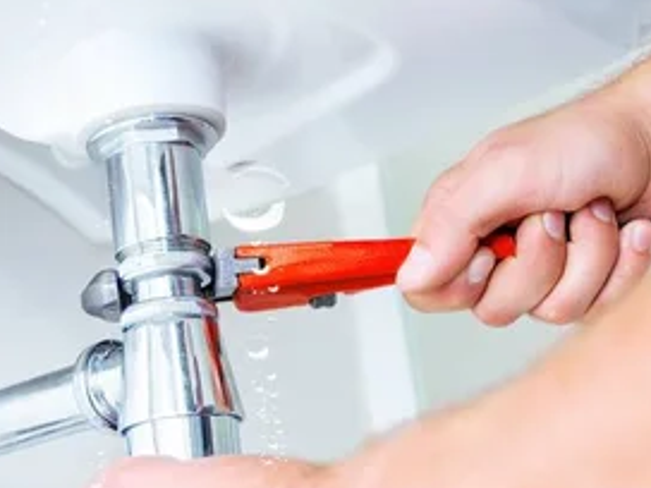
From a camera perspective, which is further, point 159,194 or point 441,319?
point 441,319

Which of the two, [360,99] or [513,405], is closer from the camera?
[513,405]

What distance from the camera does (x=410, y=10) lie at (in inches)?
17.6

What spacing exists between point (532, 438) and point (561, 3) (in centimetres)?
27

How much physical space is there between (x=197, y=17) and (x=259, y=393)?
0.28 meters

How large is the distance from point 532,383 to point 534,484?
0.05 feet

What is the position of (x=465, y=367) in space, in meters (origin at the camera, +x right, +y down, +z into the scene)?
(0.07, 0.06, 0.67)

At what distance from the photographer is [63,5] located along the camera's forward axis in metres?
0.41

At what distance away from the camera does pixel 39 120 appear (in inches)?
17.9

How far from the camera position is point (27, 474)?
600mm

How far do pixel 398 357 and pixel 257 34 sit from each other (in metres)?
0.31

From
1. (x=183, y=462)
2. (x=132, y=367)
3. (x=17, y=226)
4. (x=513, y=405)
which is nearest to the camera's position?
(x=513, y=405)

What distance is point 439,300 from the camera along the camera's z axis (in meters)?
0.48

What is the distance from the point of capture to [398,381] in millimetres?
699

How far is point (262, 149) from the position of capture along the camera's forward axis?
53 cm

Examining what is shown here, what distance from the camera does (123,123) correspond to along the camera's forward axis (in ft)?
1.47

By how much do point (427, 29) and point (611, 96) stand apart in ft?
0.31

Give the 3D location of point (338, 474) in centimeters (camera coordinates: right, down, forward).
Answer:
(0, 5, 27)

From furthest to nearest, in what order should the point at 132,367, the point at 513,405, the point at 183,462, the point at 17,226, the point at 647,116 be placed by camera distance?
the point at 17,226 → the point at 647,116 → the point at 132,367 → the point at 183,462 → the point at 513,405

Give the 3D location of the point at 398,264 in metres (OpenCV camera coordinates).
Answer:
(0.02, 0.01, 0.46)

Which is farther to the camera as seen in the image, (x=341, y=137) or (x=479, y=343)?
(x=479, y=343)

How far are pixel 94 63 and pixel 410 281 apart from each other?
13 centimetres

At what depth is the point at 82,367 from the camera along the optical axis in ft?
1.50
